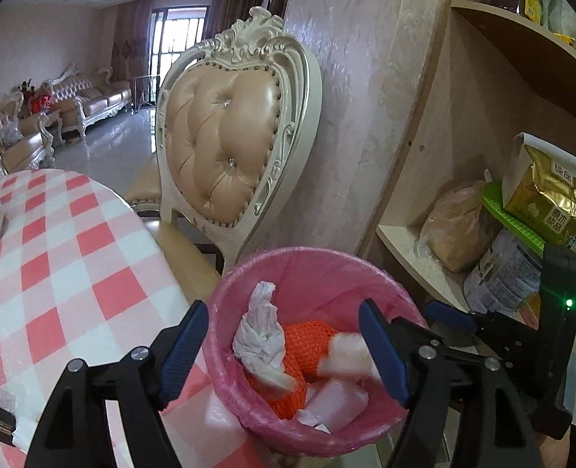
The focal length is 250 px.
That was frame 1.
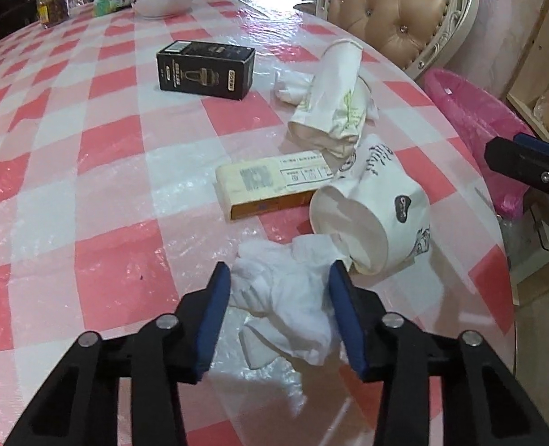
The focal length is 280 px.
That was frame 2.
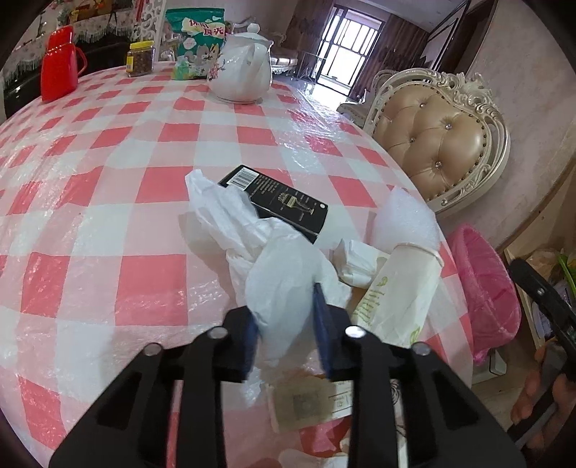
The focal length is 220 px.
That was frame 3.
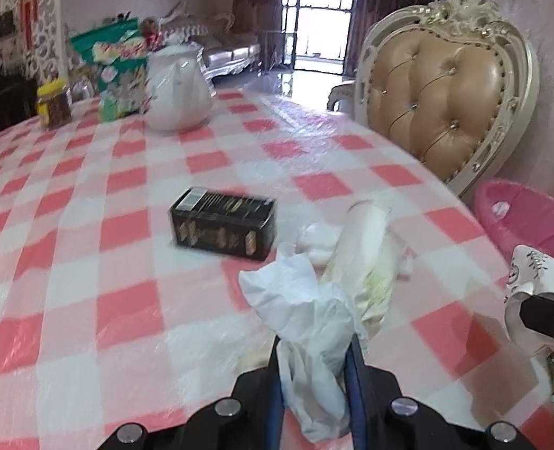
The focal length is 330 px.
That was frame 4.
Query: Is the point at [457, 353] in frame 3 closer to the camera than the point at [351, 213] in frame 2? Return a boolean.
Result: False
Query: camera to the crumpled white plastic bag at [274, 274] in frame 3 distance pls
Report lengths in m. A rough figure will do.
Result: 0.11 meters
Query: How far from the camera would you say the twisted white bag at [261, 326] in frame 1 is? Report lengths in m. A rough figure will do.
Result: 0.29 meters
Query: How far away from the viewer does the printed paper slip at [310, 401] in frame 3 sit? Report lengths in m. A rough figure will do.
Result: 0.10 meters
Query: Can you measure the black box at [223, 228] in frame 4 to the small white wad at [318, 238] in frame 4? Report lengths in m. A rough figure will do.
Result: 0.08 meters
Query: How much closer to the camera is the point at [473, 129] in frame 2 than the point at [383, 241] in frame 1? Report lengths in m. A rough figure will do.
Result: 0.10 meters
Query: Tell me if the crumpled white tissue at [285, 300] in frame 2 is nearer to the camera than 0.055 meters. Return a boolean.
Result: False
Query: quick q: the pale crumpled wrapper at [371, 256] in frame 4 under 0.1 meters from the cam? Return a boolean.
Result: False
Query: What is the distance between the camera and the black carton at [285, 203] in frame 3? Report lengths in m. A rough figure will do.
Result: 0.16 meters
